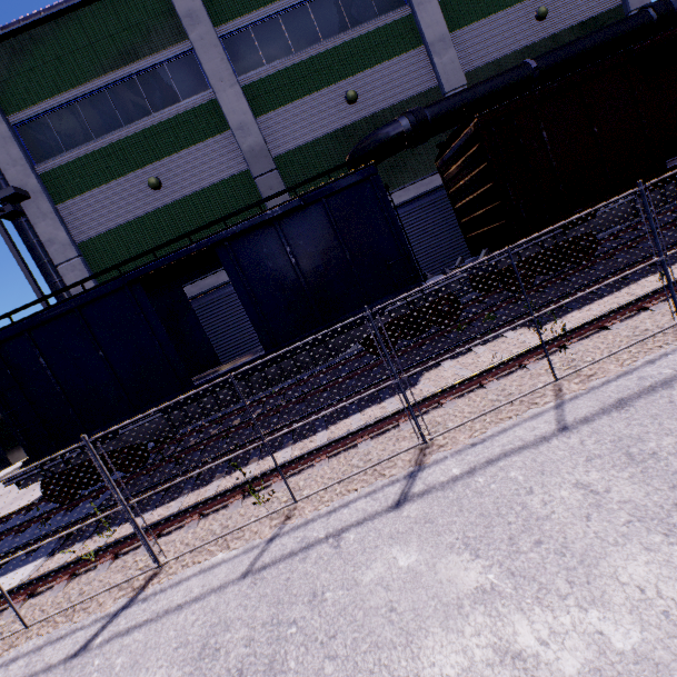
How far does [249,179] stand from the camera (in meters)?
13.7

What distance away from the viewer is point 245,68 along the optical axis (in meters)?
13.4

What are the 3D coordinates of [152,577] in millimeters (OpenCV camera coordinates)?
(-2576, 3326, 4946)

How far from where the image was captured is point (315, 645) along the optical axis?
3032 millimetres

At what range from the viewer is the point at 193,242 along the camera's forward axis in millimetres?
8832

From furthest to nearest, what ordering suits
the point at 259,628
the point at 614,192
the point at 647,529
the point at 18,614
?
the point at 614,192 → the point at 18,614 → the point at 259,628 → the point at 647,529

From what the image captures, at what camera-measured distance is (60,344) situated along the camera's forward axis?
8.93 metres

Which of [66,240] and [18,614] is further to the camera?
[66,240]

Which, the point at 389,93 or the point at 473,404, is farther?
the point at 389,93

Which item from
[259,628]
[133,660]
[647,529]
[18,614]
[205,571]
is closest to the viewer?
[647,529]

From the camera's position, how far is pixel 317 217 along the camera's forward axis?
9037 mm

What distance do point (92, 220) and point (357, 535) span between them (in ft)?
48.7

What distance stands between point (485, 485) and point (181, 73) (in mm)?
16425

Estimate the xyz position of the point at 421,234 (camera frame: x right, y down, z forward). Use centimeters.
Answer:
(344, -428, 1460)

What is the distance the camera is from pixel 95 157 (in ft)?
43.4

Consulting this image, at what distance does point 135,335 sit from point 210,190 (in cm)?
719

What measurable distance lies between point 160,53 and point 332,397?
1385 centimetres

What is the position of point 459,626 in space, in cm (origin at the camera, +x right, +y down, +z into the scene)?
(95, 225, 274)

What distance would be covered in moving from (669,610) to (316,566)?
116 inches

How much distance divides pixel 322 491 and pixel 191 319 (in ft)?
28.7

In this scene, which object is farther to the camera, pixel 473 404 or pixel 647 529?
pixel 473 404

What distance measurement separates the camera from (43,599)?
551 centimetres

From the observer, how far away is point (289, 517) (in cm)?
489
